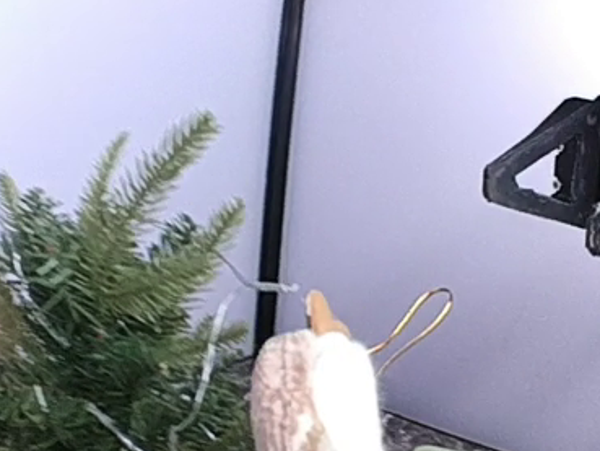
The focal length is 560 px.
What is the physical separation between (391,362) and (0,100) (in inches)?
28.74

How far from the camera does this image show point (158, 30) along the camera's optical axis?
2.499ft

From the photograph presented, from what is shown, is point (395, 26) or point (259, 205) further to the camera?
point (259, 205)

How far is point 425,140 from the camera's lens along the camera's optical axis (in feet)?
2.813

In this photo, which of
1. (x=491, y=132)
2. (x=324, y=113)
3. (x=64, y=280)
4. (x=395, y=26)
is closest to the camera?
(x=64, y=280)

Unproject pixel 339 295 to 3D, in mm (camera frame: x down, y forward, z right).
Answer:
(125, 992, 70)

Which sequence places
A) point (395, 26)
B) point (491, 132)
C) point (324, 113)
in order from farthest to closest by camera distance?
point (324, 113)
point (395, 26)
point (491, 132)

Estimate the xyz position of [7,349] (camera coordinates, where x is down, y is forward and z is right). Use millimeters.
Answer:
(64, 262, -155)

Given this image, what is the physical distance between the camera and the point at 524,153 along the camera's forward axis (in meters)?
0.234

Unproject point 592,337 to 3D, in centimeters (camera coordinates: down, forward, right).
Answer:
(16.3, 72.1, 42.3)

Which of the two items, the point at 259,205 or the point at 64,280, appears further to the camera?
the point at 259,205

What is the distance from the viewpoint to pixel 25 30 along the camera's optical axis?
598 millimetres

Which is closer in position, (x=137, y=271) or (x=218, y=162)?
(x=137, y=271)

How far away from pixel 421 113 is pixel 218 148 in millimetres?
334

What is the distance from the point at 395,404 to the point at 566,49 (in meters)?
0.648

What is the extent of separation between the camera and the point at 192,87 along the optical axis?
84.0 cm

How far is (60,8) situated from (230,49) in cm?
31.8

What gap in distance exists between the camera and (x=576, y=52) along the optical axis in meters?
0.693

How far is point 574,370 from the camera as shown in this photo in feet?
2.429

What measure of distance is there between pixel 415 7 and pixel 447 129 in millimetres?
208

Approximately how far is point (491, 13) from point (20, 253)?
2.430ft

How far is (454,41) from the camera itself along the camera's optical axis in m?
0.807

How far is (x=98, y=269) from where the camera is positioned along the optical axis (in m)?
0.254
